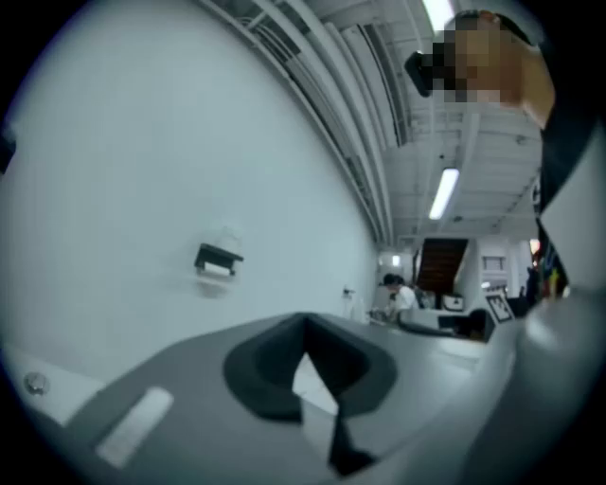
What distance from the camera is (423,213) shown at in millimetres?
2654

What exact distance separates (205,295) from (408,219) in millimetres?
4036

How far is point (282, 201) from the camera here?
91.5 centimetres

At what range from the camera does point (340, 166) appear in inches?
70.63

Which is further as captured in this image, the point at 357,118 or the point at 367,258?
the point at 367,258

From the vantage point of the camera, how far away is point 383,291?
443.4cm

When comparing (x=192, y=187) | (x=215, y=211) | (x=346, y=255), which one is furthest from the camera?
(x=346, y=255)

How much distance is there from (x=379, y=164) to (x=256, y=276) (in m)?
1.808

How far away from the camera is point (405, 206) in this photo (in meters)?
2.750

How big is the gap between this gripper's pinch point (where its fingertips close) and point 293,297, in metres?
0.943

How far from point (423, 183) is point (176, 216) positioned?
124.24 inches

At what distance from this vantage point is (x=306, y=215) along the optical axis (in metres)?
1.131

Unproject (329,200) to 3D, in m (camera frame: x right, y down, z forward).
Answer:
(0.276, -0.445, 1.490)

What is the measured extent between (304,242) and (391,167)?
6.773 feet

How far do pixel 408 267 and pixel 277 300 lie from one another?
5.685 meters

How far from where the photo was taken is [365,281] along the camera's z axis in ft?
9.534

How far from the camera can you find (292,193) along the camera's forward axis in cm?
99.2

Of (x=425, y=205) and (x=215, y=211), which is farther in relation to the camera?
(x=425, y=205)

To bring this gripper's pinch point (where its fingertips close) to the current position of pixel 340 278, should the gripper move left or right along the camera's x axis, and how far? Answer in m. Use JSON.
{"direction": "right", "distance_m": 0.439}

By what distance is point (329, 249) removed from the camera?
145.6 centimetres

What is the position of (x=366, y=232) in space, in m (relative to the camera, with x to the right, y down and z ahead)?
(1.396, -0.202, 3.035)

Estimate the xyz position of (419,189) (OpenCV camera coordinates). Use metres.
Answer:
(2.149, -0.963, 2.148)

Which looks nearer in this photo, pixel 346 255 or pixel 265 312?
pixel 265 312

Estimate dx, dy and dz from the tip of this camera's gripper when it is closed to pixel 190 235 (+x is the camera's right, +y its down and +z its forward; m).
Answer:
(-0.461, -0.078, 0.373)

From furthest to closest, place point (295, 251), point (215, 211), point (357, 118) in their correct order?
point (357, 118)
point (295, 251)
point (215, 211)

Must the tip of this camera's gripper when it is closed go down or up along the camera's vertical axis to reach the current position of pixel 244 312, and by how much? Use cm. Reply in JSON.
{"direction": "down", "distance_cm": 31.4}

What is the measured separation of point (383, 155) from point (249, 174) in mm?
2109
